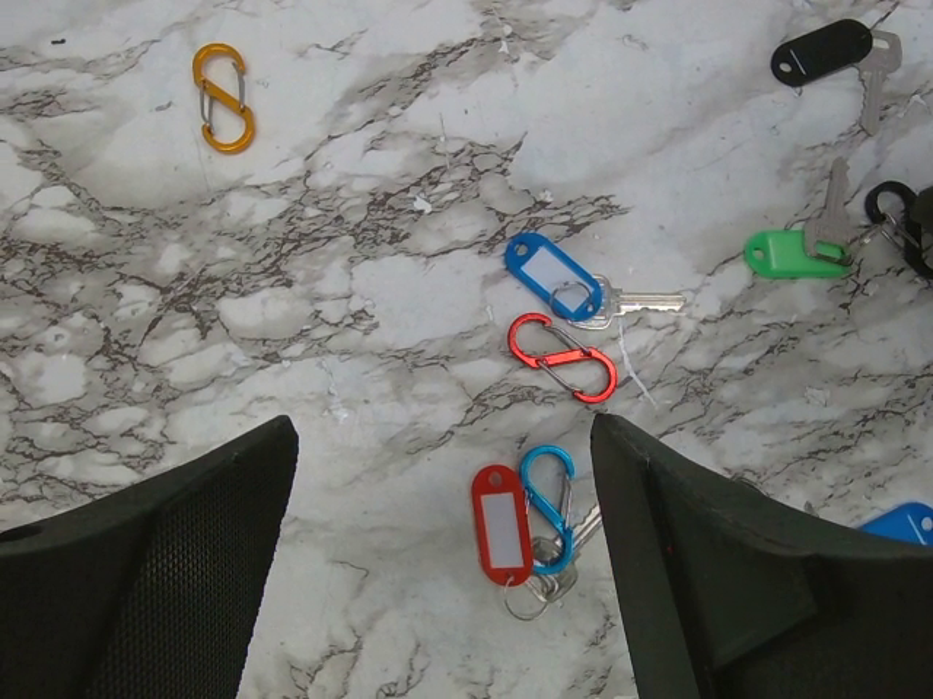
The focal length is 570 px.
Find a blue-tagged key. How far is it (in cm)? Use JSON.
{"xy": [535, 261], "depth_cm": 25.0}
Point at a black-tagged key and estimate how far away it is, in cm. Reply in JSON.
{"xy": [840, 44], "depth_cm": 26.6}
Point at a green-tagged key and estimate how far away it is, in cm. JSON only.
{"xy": [776, 254], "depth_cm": 25.2}
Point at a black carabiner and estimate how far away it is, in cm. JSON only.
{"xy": [879, 214], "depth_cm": 25.3}
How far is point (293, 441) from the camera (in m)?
0.147
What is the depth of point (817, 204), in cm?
25.9
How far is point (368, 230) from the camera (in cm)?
25.3
